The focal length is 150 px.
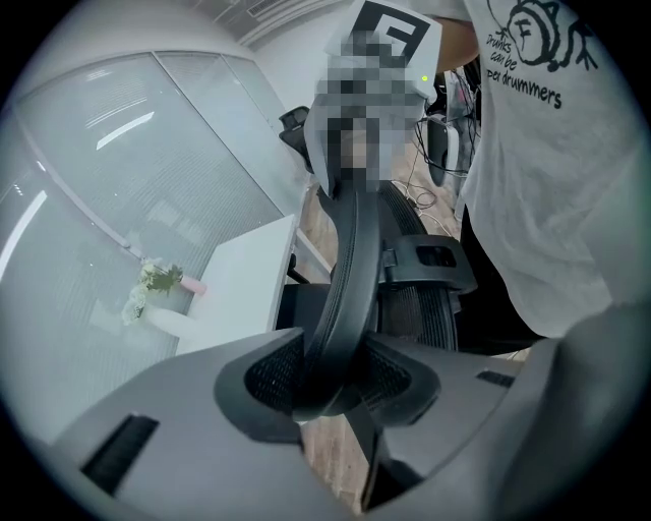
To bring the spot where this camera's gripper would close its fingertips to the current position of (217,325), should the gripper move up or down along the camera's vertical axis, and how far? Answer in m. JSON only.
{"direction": "down", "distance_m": 0.178}

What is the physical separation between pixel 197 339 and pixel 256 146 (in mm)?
1754

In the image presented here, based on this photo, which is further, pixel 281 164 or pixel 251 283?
pixel 281 164

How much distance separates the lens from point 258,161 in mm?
1330

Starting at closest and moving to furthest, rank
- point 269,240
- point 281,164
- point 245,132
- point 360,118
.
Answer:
point 360,118 < point 269,240 < point 245,132 < point 281,164

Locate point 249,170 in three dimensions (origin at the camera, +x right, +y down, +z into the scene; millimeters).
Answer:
(-692, -811, 1205)

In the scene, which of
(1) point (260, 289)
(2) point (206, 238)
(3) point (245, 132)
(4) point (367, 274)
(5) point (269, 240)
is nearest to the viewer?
(4) point (367, 274)

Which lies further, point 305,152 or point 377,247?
point 305,152

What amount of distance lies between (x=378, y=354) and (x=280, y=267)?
432mm

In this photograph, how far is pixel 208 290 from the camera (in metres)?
0.591

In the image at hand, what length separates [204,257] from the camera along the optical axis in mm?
757

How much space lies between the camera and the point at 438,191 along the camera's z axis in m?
1.179

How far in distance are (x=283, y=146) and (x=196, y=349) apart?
2419mm

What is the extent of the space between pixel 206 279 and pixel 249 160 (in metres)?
1.179

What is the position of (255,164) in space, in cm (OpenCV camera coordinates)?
(-68.0, -92.8, 128.5)

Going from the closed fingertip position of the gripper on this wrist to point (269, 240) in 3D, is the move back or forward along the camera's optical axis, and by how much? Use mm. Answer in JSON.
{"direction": "forward", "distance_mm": 464}

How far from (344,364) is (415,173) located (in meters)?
1.971

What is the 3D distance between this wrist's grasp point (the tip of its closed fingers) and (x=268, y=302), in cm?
34.5

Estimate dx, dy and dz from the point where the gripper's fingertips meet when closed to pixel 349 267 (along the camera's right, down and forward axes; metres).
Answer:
(0.007, -0.048, -0.017)

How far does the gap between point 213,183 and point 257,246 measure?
73.9 centimetres

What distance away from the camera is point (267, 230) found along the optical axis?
2.057ft

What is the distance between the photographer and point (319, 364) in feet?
0.244

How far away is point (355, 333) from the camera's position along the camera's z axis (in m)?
0.076

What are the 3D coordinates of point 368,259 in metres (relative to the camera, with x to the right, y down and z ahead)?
(0.026, 0.001, 0.091)

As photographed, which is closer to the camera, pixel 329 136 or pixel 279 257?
pixel 329 136

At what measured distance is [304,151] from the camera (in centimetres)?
145.6

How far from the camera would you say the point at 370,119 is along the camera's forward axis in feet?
0.394
